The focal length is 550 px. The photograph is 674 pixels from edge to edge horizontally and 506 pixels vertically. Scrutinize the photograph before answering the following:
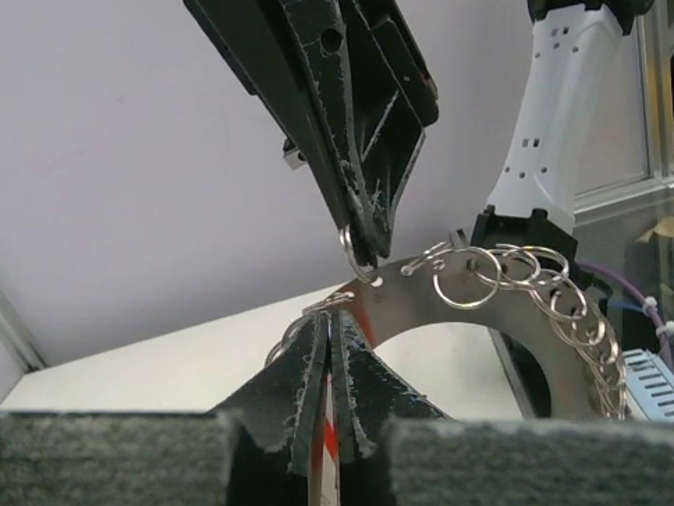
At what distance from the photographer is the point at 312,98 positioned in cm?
20.6

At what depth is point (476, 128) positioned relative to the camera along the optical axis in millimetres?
733

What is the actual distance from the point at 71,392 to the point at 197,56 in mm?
487

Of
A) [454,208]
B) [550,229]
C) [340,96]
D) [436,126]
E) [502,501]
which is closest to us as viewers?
[502,501]

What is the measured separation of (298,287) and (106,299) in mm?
306

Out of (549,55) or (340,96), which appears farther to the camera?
(549,55)

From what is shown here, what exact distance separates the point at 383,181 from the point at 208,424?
192mm

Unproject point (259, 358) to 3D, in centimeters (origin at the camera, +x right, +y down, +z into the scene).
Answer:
(-9.6, 13.1, 67.4)

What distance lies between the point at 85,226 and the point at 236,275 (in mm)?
231

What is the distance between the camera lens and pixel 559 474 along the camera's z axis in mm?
32

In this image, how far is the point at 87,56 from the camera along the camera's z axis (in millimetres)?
686

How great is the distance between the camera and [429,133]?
73.8 cm

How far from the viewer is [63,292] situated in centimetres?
85.0

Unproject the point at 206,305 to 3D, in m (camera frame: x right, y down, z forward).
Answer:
(-0.203, 0.083, 0.852)

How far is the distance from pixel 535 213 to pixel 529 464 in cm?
44.4

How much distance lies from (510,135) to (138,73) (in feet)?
1.623

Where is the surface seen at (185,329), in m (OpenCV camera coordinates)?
(-0.225, 0.114, 0.809)

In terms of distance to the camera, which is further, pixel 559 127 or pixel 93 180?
pixel 93 180

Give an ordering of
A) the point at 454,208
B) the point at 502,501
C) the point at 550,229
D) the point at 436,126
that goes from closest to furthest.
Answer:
the point at 502,501
the point at 550,229
the point at 436,126
the point at 454,208

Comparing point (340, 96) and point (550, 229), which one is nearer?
point (340, 96)

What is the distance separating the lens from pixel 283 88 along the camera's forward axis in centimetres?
20.7

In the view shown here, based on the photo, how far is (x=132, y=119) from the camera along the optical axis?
28.39 inches

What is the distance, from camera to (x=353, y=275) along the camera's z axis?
819 mm
